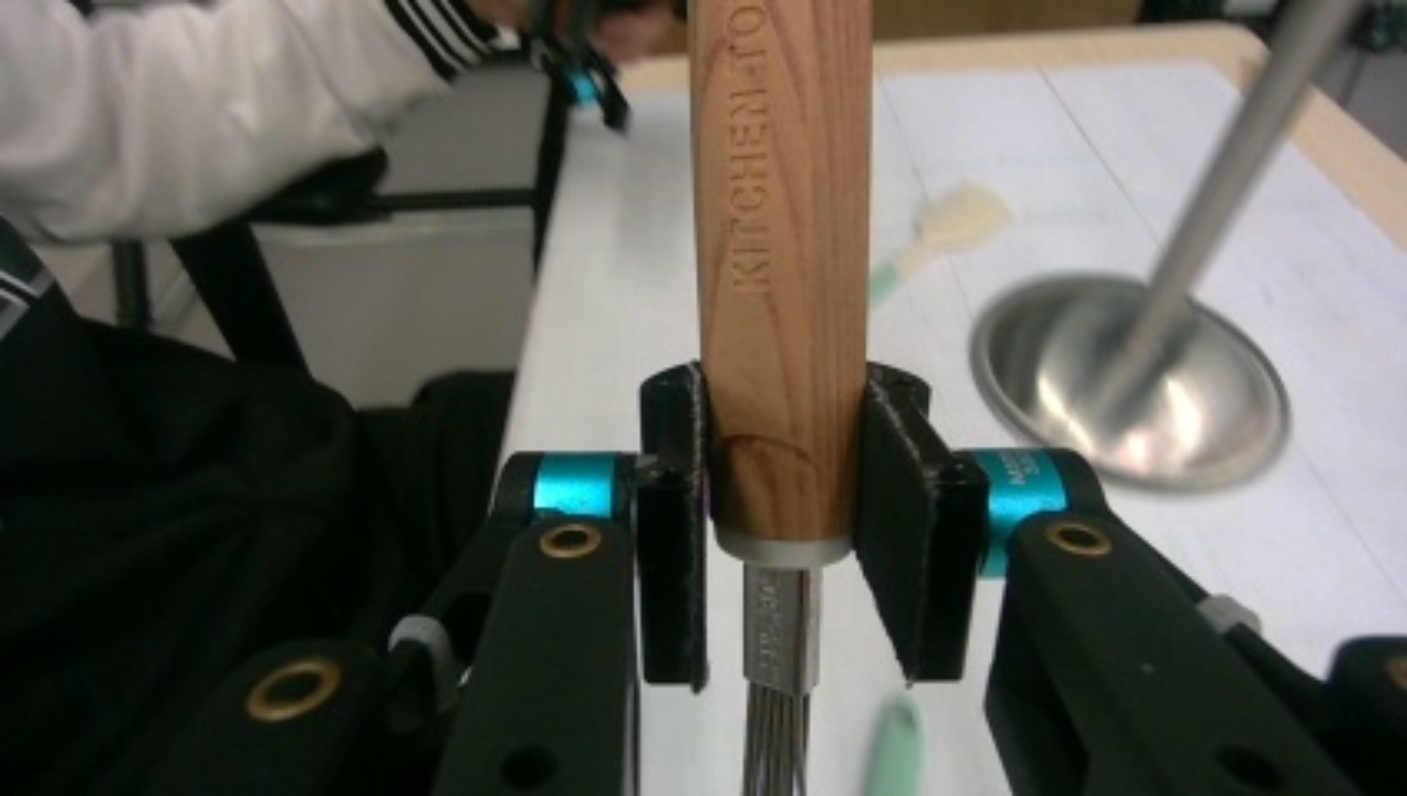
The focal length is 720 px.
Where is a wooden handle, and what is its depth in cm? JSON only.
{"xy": [778, 54], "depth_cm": 8.8}
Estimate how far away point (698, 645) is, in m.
0.081
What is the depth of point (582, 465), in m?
0.086
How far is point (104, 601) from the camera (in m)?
0.359
